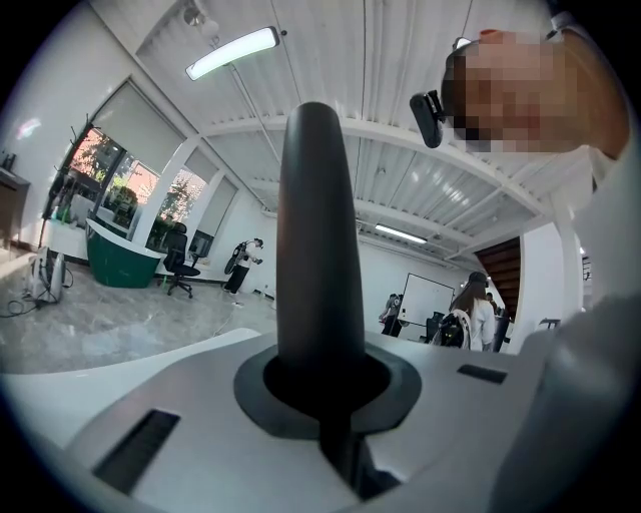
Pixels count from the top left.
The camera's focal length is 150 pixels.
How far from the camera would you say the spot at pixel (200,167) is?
I'd say 7.7 ft.
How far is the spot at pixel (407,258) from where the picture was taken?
About 13.3 ft.
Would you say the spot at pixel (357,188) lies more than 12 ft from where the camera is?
No
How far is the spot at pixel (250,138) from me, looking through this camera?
Around 6.9 ft.
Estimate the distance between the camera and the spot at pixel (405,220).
Its depth is about 9.1 ft.
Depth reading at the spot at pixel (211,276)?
Estimated at 11.0 ft.
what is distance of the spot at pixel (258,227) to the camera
Roughly 15.6 ft from the viewpoint.
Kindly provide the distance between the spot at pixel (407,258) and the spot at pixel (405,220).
It comes to 5.6 ft.
